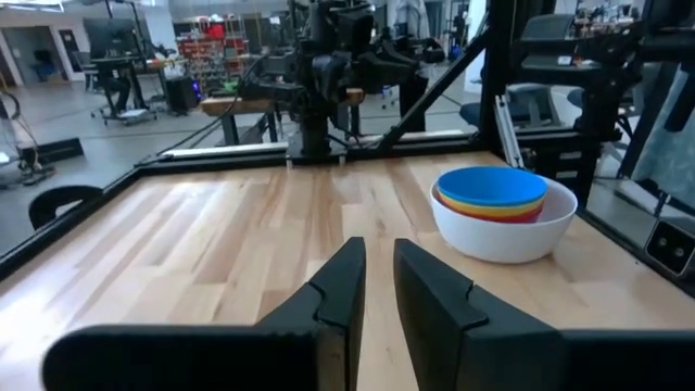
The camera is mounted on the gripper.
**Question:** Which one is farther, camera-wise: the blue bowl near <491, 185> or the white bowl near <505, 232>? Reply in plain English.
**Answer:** Between the blue bowl near <491, 185> and the white bowl near <505, 232>, the object deeper in the scene is the blue bowl.

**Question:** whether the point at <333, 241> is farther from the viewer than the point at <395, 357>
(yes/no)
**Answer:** yes

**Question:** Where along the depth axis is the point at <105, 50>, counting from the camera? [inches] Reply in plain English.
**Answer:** The point at <105, 50> sits 169.1 inches from the camera.

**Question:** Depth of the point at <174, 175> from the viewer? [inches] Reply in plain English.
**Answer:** The point at <174, 175> appears at a camera distance of 30.3 inches.

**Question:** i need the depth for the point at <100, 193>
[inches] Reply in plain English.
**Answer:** From the look of it, the point at <100, 193> is 23.8 inches from the camera.

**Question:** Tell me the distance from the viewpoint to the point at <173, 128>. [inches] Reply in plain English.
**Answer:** Measured from the camera, the point at <173, 128> is 177.6 inches away.

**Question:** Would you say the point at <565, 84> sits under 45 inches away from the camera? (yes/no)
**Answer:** yes

